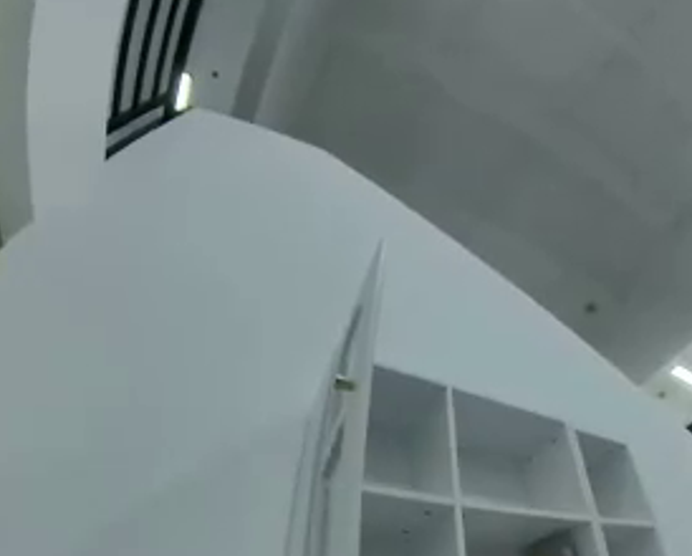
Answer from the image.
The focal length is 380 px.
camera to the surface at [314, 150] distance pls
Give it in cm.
250.4 centimeters.

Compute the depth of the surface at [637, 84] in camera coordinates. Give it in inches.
137.1 inches.

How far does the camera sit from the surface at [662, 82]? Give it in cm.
332.6 centimeters.

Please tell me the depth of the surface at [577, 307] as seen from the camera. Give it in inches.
199.5 inches.

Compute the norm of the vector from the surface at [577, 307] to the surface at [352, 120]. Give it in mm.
4026 millimeters.

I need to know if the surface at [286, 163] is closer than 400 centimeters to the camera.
Yes.

